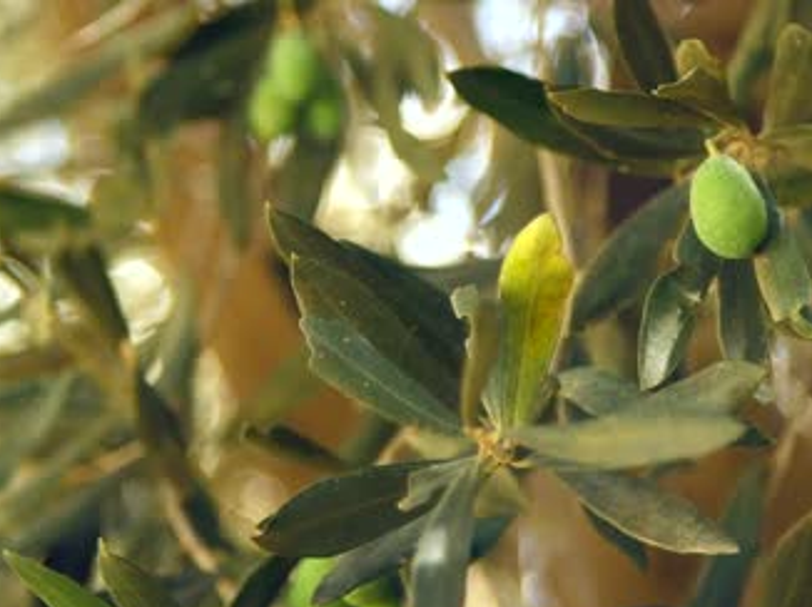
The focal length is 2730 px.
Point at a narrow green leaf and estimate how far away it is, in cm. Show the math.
Pixel: (633, 439)
Edges: (509, 436), (743, 431)
Apparent span = √((743 − 509)² + (436 − 431)²) = 234 px
Real span ≈ 4.3 cm
Depth = focal length × real span ÷ apparent span = 2730 × 4.3 ÷ 234 = 50.2 cm
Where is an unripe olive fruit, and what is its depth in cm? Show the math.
Pixel: (728, 207)
Edges: (711, 157), (743, 257)
Apparent span = √((743 − 711)² + (257 − 157)²) = 105 px
Real span ≈ 2.1 cm
Depth = focal length × real span ÷ apparent span = 2730 × 2.1 ÷ 105 = 54.6 cm
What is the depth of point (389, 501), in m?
0.573
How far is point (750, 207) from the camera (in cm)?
55.3
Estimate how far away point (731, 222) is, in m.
0.553
